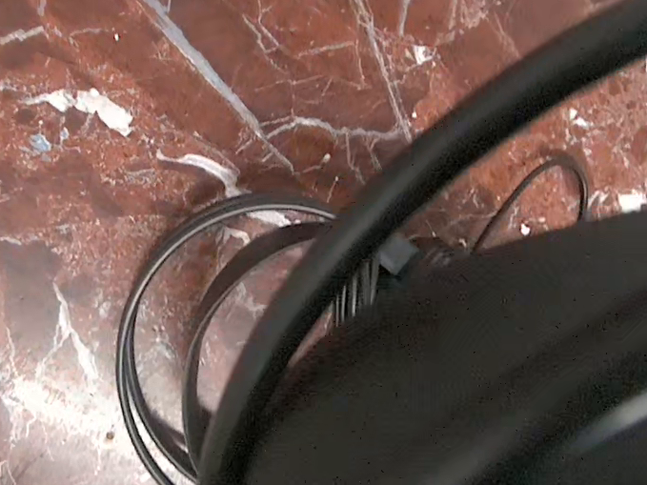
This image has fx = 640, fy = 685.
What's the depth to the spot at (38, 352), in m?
approximately 0.330 m
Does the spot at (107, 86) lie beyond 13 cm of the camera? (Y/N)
Y
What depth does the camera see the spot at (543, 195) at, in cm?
approximately 42.7 cm
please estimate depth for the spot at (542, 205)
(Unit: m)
approximately 0.427 m
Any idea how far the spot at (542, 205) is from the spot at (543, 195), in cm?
approximately 0.6 cm
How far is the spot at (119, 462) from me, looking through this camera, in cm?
approximately 35.7 cm
